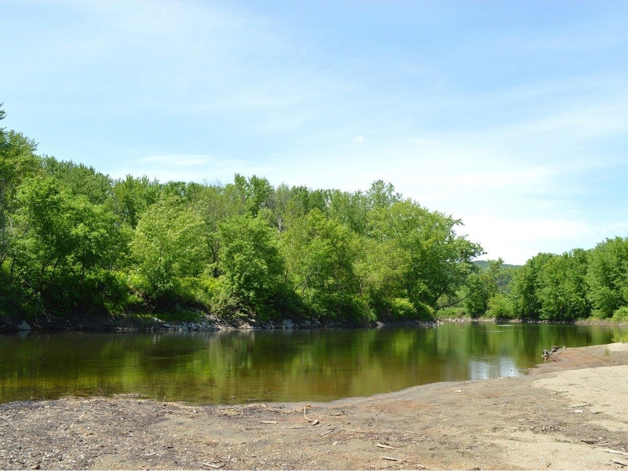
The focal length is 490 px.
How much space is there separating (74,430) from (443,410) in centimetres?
997

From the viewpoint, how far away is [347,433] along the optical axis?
11297mm

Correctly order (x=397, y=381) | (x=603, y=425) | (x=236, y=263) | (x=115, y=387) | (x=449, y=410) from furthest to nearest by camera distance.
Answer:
1. (x=236, y=263)
2. (x=397, y=381)
3. (x=115, y=387)
4. (x=449, y=410)
5. (x=603, y=425)

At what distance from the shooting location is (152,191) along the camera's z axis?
7844 centimetres

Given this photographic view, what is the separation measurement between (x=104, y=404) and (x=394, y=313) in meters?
64.4

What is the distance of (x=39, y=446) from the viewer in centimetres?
981

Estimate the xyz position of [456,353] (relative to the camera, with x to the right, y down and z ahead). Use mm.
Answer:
(9969, 8316, 34688)

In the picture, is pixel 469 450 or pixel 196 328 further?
pixel 196 328

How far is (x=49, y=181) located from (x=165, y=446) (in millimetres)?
35874

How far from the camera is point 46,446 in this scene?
983cm

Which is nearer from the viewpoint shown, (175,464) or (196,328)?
(175,464)

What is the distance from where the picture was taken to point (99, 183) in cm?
7950

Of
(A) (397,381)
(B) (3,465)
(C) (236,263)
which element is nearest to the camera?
(B) (3,465)

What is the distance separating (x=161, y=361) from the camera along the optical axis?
25844 mm

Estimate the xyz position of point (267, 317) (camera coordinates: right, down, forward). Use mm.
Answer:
(-5403, 9520, 57594)

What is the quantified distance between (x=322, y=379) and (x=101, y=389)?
29.8ft

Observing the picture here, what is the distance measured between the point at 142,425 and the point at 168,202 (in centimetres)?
4838

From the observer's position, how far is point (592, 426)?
39.7 feet

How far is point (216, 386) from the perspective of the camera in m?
19.4

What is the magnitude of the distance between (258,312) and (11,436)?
154 ft

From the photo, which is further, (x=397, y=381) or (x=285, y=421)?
(x=397, y=381)

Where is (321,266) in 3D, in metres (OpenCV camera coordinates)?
(0.93, 4.06, 64.38)

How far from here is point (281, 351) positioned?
33.1m
